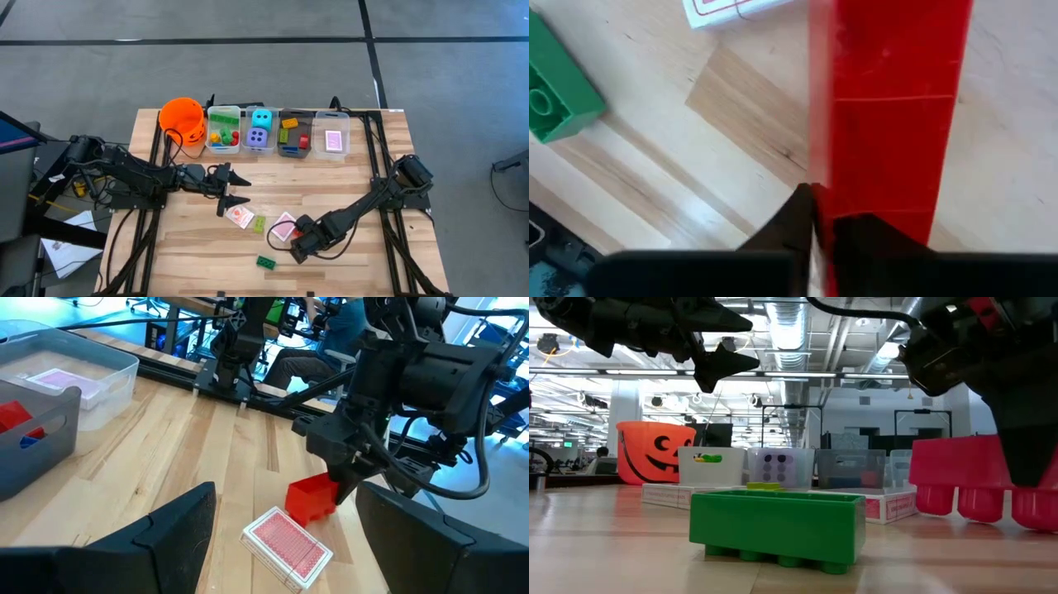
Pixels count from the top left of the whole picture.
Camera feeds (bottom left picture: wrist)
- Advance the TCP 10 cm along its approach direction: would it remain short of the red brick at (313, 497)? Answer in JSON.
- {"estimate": true}
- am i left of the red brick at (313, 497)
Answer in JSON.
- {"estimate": true}
